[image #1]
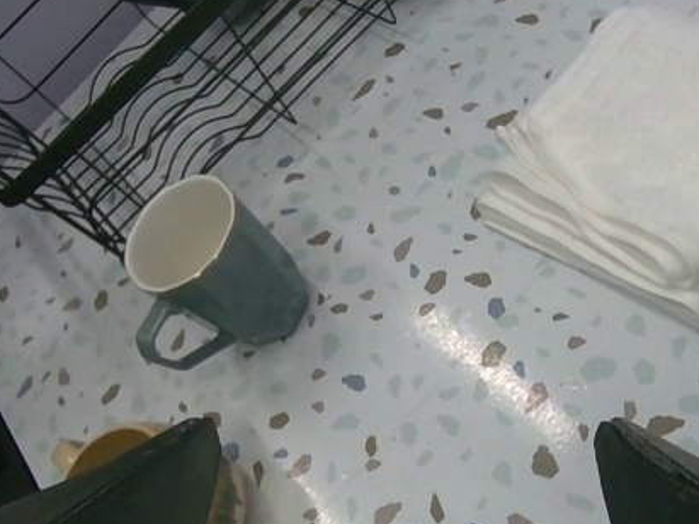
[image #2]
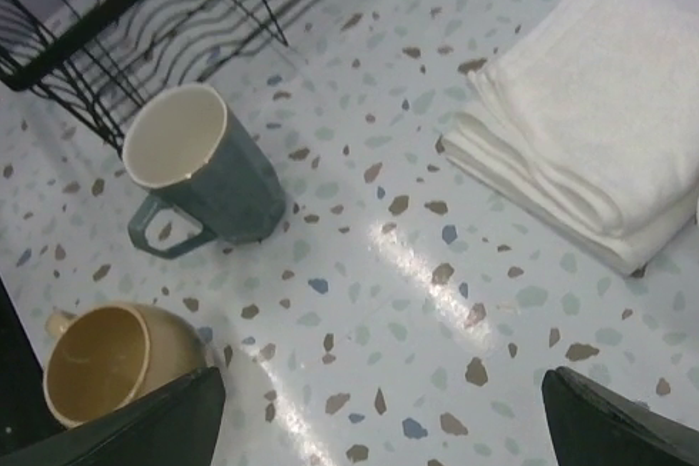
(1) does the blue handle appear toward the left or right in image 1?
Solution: left
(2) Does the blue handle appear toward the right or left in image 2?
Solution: left
